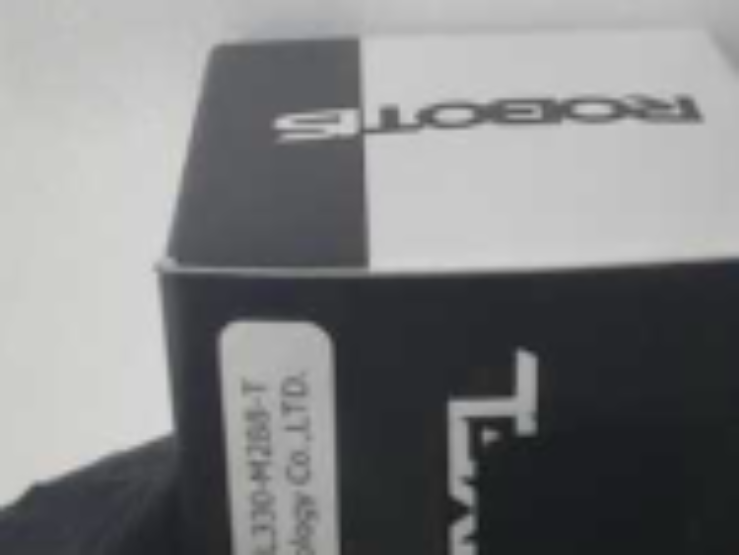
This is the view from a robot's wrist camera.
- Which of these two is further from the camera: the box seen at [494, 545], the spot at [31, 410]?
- The spot at [31, 410].
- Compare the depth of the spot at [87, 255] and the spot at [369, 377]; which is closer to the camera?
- The spot at [369, 377].
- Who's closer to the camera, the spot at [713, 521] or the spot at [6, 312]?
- The spot at [713, 521].
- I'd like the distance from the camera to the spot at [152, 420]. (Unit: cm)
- About 18.6 centimetres.
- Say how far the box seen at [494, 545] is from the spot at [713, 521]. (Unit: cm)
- About 1.6 centimetres.
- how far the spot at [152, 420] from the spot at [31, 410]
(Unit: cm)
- About 1.3 centimetres.
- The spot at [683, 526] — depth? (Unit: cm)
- About 12.5 centimetres.
